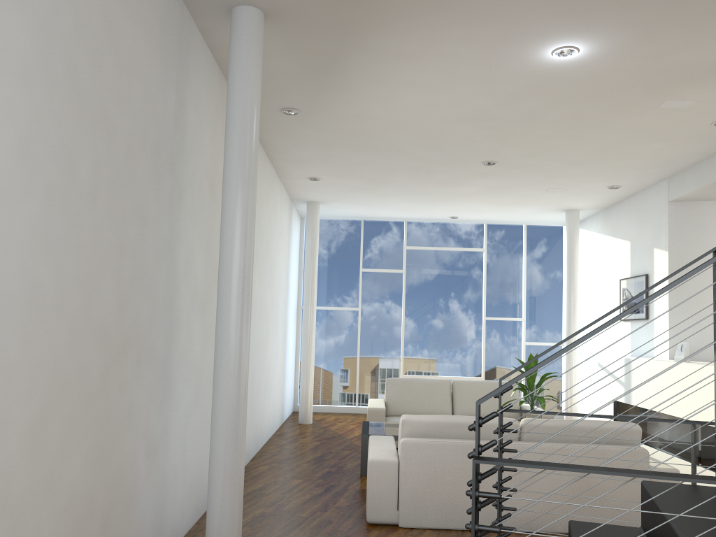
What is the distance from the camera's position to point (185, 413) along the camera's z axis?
2.92 m

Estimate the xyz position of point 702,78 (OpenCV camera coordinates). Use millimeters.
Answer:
(1842, -1102, 3315)

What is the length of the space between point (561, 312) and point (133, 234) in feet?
21.3

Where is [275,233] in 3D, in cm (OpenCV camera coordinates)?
(-75, -47, 563)

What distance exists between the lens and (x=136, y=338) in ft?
7.40

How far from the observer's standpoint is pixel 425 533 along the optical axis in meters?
3.10

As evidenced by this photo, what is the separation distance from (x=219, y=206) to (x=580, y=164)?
3061mm

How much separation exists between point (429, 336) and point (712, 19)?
5372 millimetres

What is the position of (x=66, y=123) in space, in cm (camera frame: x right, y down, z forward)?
(-79, -44, 168)

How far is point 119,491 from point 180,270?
100 cm

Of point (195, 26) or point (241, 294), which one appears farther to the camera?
point (195, 26)

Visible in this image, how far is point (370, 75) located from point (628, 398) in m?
3.63

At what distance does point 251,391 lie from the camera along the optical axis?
183 inches

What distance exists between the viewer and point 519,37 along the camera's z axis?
2921 mm

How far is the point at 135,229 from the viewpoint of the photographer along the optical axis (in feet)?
7.25

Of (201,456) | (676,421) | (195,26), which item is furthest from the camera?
(201,456)

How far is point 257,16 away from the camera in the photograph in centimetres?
273

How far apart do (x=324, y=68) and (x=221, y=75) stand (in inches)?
22.9

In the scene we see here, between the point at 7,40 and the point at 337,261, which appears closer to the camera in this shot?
the point at 7,40

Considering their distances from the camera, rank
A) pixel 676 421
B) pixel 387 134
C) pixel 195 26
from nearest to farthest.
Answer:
pixel 676 421 → pixel 195 26 → pixel 387 134

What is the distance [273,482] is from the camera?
404cm

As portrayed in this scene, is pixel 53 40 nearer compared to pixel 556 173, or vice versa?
pixel 53 40

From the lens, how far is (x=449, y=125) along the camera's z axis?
4.18m
